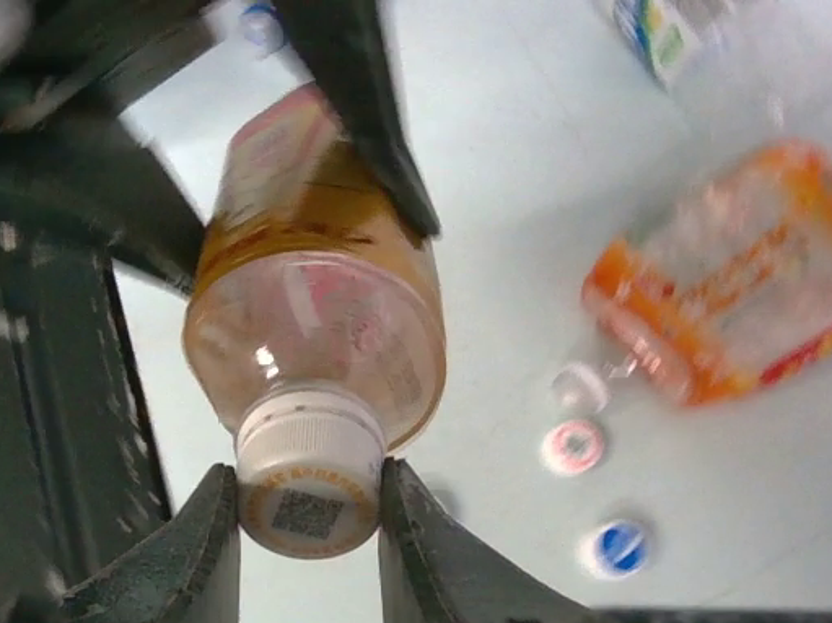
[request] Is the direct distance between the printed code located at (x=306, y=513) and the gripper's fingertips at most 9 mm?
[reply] no
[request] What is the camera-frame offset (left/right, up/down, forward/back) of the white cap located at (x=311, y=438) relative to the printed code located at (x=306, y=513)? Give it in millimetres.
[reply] 1 right; 14 up; 1 back
